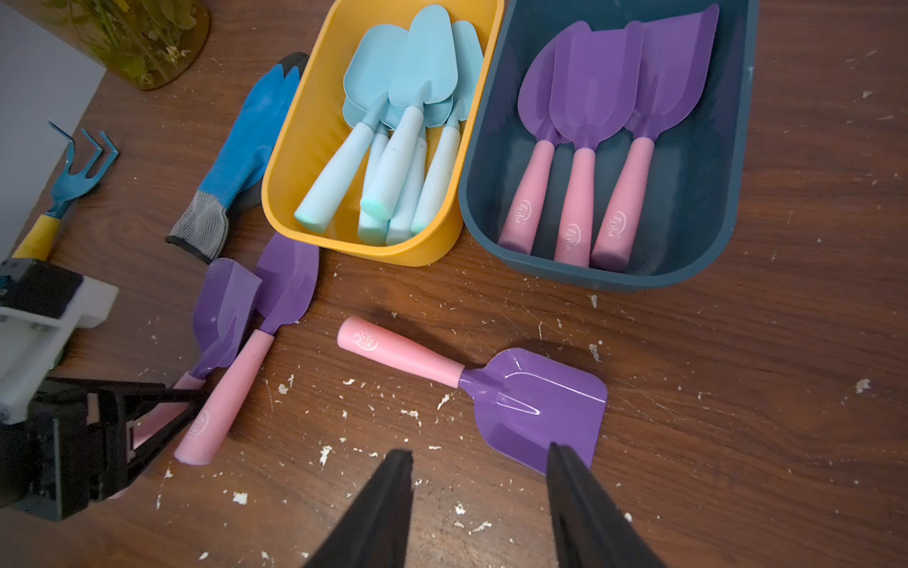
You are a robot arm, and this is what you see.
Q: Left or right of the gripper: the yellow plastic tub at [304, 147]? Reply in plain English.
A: With respect to the fingers, the yellow plastic tub at [304, 147] is located on the left.
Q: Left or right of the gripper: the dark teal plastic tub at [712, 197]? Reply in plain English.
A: With respect to the fingers, the dark teal plastic tub at [712, 197] is located on the right.
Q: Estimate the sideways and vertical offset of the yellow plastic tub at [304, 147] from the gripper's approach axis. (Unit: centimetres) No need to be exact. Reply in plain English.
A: Aligning the claw with the yellow plastic tub at [304, 147] in the gripper's frame takes 15 centimetres to the left and 6 centimetres up.
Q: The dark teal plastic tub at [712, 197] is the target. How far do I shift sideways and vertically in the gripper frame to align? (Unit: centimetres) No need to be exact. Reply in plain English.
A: The sideways and vertical offset from the gripper's axis to the dark teal plastic tub at [712, 197] is 16 centimetres to the right and 4 centimetres up.
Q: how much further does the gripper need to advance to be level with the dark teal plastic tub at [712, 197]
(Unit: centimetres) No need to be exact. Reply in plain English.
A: Along the tool axis, the dark teal plastic tub at [712, 197] sits beyond the tool tip by 15 centimetres.
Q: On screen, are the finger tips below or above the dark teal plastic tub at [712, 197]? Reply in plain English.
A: The finger tips appear below the dark teal plastic tub at [712, 197] in the frame.
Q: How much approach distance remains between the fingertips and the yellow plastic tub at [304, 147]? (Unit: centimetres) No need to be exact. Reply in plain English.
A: Along the gripper's pointing direction, the yellow plastic tub at [304, 147] lies ahead of the fingertips by 24 centimetres.
